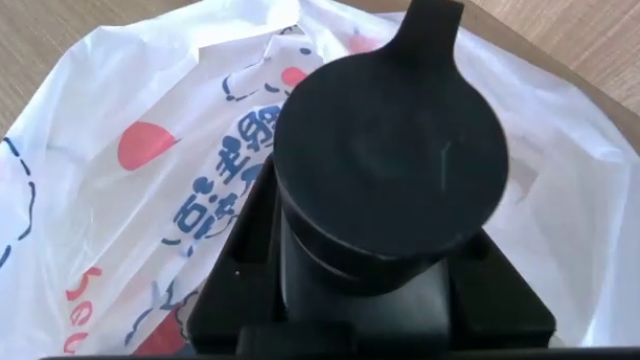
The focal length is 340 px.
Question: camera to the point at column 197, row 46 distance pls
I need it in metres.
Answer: Looks like 0.13 m.

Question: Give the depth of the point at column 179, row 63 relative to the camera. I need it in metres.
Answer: 0.13 m or so.

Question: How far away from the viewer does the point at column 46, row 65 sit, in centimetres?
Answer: Estimated at 24 cm.

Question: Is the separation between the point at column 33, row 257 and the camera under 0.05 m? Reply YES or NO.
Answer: NO

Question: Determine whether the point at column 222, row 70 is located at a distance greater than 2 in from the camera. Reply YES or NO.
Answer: YES

